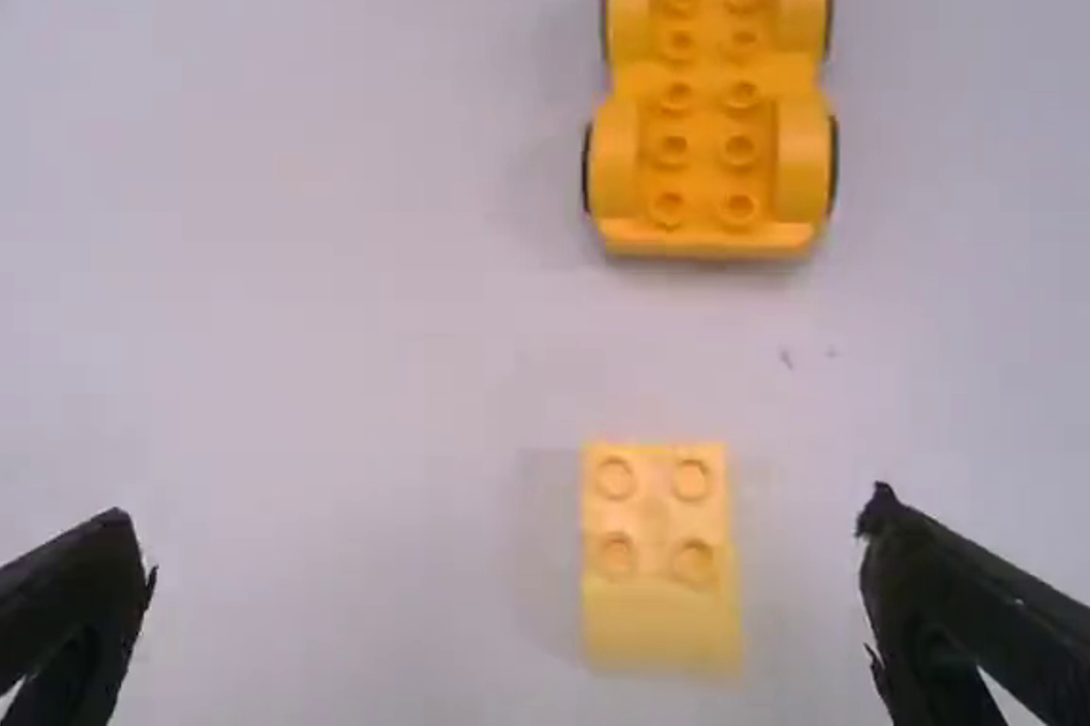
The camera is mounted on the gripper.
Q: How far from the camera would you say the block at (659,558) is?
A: 157 millimeters
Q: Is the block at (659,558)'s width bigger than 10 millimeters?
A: yes
